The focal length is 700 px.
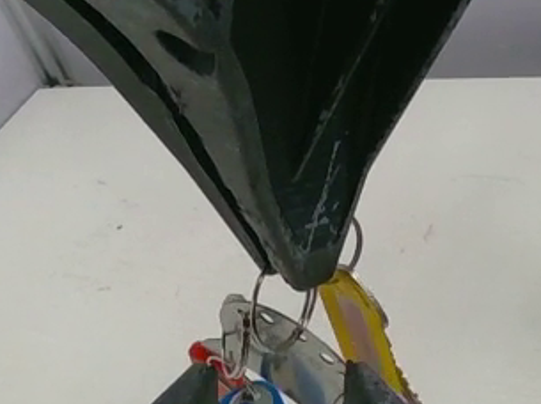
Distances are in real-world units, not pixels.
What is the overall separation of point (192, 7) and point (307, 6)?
0.040 m

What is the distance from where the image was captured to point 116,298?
0.555 meters

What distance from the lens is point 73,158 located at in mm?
735

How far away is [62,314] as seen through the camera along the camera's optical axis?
55.9 centimetres

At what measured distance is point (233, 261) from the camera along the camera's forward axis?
55.2 centimetres

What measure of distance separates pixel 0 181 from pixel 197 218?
0.862ft

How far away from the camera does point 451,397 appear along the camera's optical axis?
40.7cm

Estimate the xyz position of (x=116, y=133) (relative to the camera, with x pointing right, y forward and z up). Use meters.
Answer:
(-0.162, 0.749, 0.070)

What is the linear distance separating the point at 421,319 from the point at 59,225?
359 mm

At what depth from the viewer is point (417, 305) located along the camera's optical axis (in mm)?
468

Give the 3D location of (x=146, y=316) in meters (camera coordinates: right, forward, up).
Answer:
(-0.096, 0.531, -0.088)

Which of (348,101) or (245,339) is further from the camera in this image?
(245,339)

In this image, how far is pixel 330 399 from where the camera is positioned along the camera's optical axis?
0.172m

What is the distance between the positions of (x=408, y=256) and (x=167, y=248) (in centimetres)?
20.3

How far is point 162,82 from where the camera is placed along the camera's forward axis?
0.112 metres

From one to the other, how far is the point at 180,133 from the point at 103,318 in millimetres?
450

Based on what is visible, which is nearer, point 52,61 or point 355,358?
point 355,358

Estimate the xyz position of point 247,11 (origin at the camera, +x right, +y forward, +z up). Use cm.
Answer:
(-0.3, 10.7, 2.8)

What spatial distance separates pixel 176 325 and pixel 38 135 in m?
0.373

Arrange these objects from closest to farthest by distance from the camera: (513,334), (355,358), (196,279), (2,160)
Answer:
(355,358), (513,334), (196,279), (2,160)

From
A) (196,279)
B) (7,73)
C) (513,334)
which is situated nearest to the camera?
(513,334)

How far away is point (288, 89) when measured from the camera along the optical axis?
122 millimetres

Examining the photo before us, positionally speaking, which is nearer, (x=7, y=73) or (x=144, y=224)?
(x=144, y=224)
